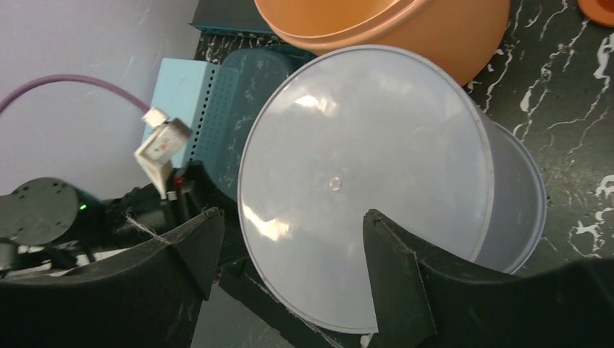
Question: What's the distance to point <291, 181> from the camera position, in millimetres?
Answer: Somewhere near 240 mm.

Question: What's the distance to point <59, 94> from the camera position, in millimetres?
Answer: Somewhere near 647 mm.

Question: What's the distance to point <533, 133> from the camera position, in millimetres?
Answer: Somewhere near 375 mm.

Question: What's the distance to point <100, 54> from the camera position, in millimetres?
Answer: Somewhere near 680 mm.

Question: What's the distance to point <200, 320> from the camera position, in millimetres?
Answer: Somewhere near 703 mm.

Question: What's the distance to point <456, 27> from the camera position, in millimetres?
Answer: Somewhere near 284 mm.

